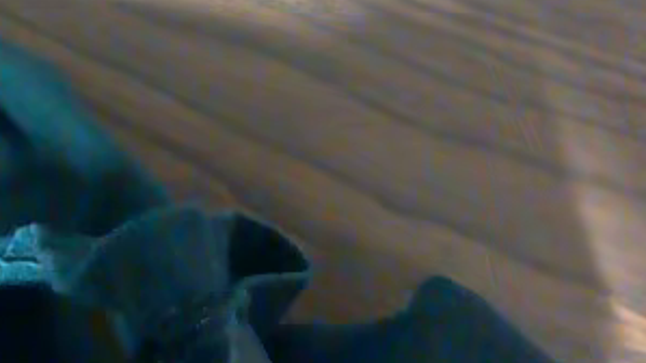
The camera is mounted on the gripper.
The actual distance between the surface at <441, 191> and the surface at <290, 199> is close to 2 in.
The z-distance from the camera to the surface at <536, 141> is 9 in.
The z-distance from the camera to the surface at <441, 191> is 9 in.
Measured point to point, the surface at <625, 93> and the surface at <37, 152> are 7 in apart.
Of the surface at <37, 152> and the surface at <625, 93>, the one farther from the camera is the surface at <625, 93>.
The surface at <536, 141> and the surface at <361, 182> sit about 2 in from each other.
The surface at <361, 182> has a depth from the camera of 9 in.
